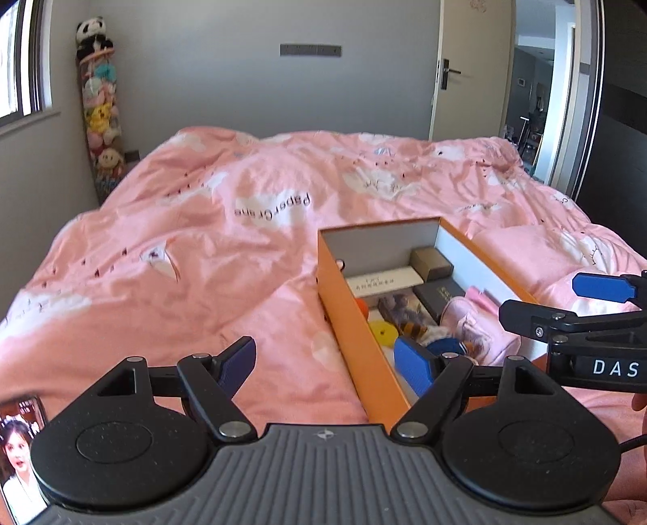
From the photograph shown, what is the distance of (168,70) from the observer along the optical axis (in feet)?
4.916

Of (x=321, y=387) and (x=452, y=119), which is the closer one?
(x=321, y=387)

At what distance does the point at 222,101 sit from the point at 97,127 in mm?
902

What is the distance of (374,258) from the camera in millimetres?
467

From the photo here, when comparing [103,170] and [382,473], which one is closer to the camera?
[382,473]

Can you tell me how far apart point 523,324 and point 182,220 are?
1.943 ft

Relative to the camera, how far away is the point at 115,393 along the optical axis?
6.8cm

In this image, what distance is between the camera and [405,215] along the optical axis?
2.134ft

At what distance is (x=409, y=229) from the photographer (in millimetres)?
455

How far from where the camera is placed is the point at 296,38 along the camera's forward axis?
61.68 inches

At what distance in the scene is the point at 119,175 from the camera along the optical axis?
5.563ft

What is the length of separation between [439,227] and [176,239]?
45.1 centimetres

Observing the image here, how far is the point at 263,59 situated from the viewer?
1.621m

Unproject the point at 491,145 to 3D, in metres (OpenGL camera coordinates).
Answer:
(0.763, 0.563, -1.124)

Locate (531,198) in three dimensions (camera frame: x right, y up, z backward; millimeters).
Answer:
(671, 231, -784)

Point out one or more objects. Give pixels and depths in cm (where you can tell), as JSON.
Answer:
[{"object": "rumpled pink duvet", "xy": [243, 226], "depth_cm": 57.2}, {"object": "phone", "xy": [20, 444]}, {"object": "orange box", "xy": [344, 311], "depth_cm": 33.8}]

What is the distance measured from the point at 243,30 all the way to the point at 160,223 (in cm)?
176.3

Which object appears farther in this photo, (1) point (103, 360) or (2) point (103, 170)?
(2) point (103, 170)
